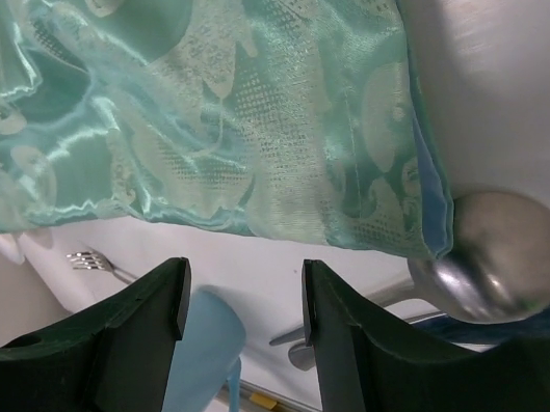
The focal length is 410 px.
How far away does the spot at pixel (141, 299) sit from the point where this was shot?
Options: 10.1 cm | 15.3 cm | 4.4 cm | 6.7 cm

10.1 cm

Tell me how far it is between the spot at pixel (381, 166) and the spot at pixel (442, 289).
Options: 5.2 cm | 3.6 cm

5.2 cm

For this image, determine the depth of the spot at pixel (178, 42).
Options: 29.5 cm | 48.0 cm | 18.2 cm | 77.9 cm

18.2 cm

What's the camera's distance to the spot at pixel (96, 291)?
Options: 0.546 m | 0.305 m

0.546 m

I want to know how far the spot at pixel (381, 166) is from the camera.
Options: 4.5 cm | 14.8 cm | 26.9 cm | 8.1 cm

14.8 cm

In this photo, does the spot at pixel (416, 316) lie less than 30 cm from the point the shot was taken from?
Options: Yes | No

Yes

